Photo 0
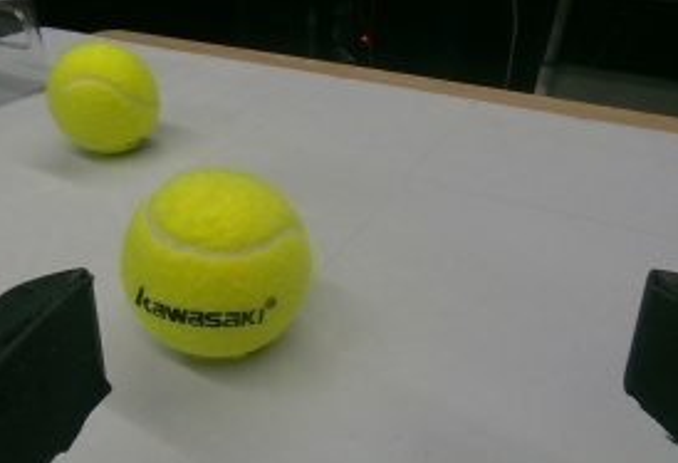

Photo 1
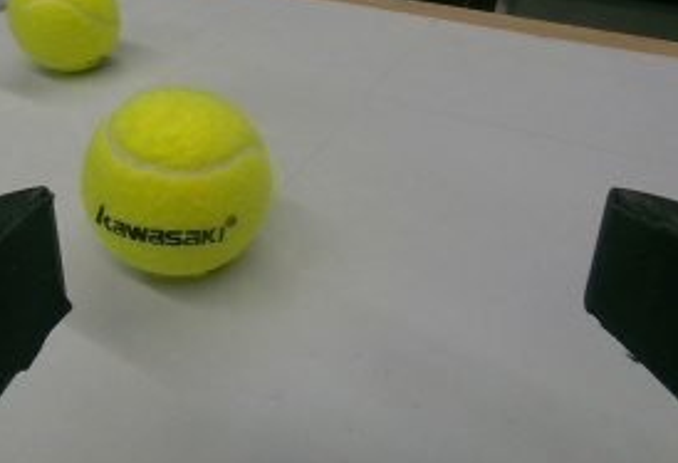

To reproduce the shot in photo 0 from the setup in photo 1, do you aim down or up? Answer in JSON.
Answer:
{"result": "up"}
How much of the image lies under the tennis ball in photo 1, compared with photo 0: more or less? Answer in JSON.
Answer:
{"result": "more"}
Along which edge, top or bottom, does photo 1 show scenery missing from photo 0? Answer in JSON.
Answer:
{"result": "bottom"}
